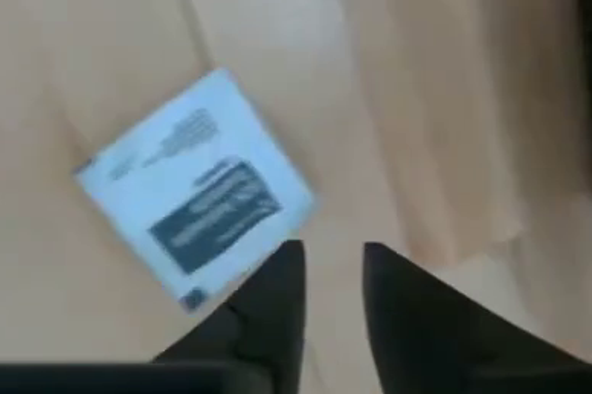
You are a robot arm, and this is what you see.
Prompt: how much further forward from the fingertips to the packet seen at (194, 190)
Measure in meters.
Response: 0.044m

Prompt: Tell me which way, left or right, the TCP should go for the packet seen at (194, 190).
Response: Left

